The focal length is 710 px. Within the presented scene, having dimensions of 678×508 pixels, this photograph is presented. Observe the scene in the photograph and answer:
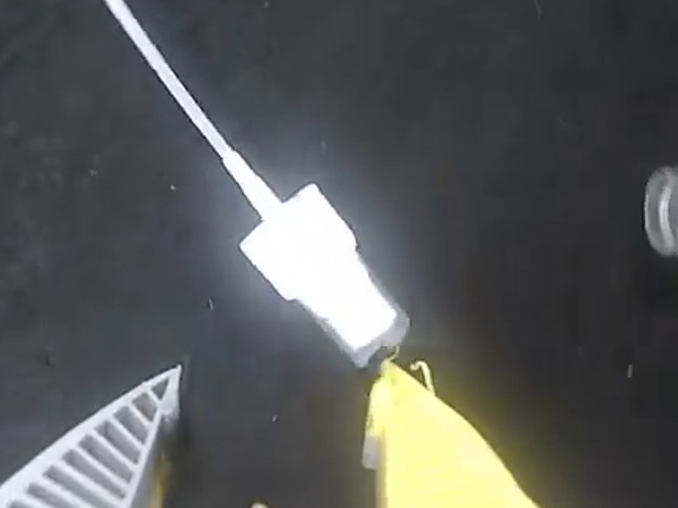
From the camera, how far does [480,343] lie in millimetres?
187

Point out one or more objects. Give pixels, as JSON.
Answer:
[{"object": "long tube", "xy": [320, 272]}]

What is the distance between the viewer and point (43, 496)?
0.093 m

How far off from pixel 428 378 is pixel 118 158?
0.097 m

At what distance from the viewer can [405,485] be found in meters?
0.102

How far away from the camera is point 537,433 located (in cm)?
18.9

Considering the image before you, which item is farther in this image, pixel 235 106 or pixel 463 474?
pixel 235 106

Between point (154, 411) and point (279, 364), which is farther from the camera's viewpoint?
point (279, 364)

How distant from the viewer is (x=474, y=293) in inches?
7.31

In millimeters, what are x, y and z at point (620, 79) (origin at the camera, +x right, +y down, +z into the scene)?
(66, -41, 181)

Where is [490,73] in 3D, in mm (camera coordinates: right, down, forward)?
(36, -44, 180)

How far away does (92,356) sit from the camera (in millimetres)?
186

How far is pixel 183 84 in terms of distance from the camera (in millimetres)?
179

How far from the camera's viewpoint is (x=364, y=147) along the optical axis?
0.594 ft

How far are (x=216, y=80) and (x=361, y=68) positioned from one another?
0.036 metres

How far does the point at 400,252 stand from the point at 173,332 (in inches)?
2.47
